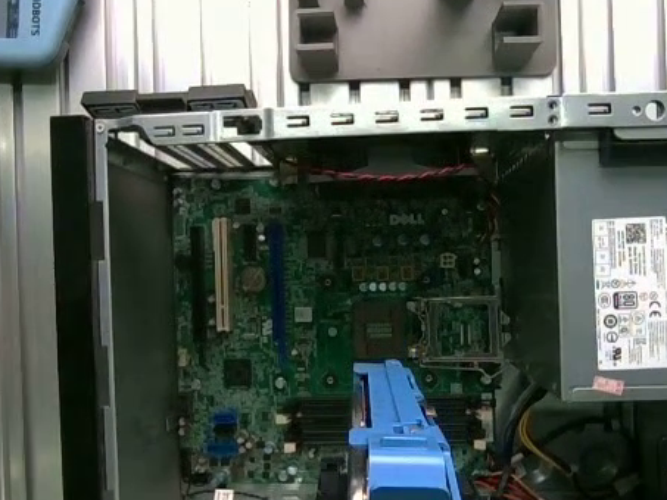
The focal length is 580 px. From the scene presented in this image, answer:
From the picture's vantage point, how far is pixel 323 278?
445 millimetres

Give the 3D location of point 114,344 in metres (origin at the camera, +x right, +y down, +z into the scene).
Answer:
(-0.125, 0.054, 0.334)

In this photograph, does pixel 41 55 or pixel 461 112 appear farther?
pixel 41 55

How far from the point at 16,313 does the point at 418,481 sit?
462 millimetres

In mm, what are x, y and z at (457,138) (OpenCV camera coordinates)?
(64, -57, 300)

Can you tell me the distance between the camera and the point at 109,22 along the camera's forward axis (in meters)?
0.487

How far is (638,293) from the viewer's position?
28.9cm

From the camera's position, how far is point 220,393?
0.449 m

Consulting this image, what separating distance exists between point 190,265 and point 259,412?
12.5 cm

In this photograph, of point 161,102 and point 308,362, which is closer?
point 161,102

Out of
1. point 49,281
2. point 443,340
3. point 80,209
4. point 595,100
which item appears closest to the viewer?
point 595,100

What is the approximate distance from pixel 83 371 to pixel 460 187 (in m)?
0.285

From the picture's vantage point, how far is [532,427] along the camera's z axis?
0.436m

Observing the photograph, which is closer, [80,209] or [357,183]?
[80,209]

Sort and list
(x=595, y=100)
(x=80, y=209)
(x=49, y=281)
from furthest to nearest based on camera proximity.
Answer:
1. (x=49, y=281)
2. (x=80, y=209)
3. (x=595, y=100)

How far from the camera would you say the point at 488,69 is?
0.454 m

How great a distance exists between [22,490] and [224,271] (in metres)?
0.258

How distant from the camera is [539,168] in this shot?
1.066ft

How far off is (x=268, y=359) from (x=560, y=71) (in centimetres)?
32.0

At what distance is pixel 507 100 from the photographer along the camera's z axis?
284 millimetres

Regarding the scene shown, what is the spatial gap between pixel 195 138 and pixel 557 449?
1.139 ft

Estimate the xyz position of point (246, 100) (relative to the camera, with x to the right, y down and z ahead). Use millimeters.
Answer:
(-46, -80, 318)

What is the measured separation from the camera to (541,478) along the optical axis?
43.1 centimetres
